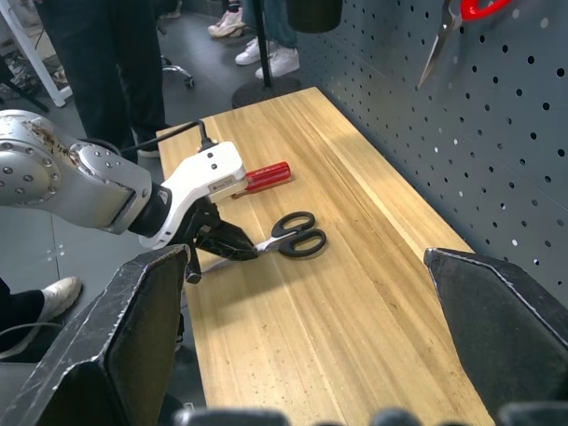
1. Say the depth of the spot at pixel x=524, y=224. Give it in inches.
approximately 12.3 inches
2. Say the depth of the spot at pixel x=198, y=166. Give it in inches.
approximately 12.9 inches
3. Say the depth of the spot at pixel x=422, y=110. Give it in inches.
approximately 15.6 inches
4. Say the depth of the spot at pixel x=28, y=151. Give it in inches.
approximately 9.5 inches
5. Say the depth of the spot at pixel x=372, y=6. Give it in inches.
approximately 16.7 inches
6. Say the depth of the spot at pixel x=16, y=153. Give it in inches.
approximately 9.3 inches
